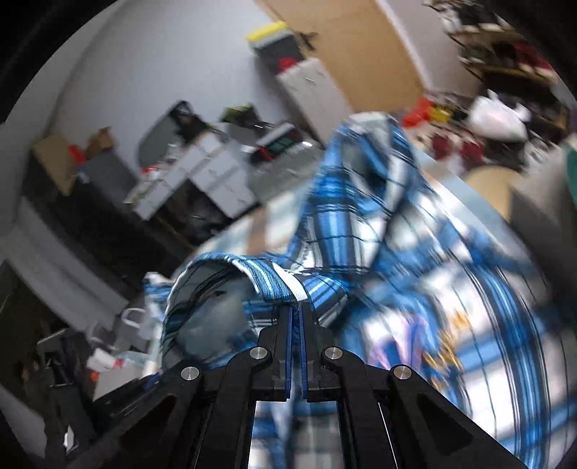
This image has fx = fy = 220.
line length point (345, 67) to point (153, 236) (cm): 202
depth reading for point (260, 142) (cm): 106
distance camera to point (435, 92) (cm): 119
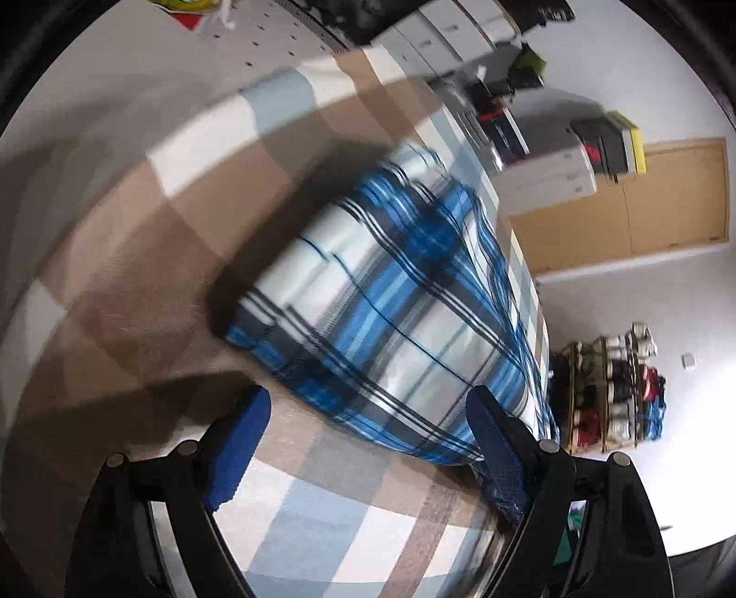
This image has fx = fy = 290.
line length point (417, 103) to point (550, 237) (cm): 197
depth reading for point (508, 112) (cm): 87
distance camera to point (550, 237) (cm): 180
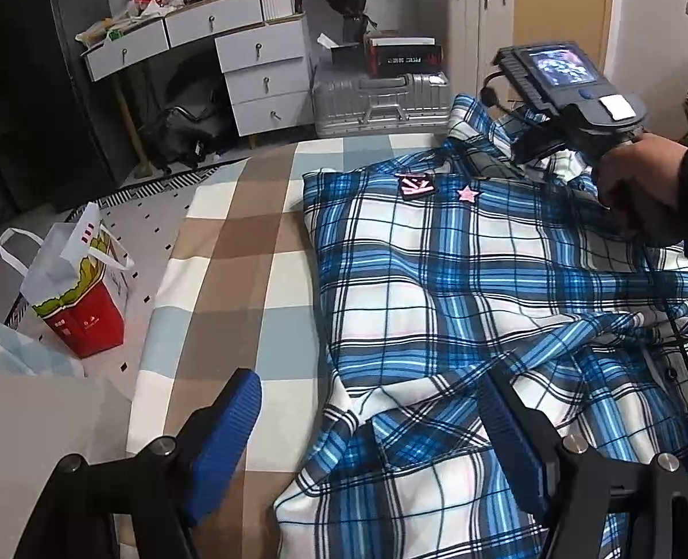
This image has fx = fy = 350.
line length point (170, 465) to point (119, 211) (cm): 150
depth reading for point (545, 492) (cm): 6
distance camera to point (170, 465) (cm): 7
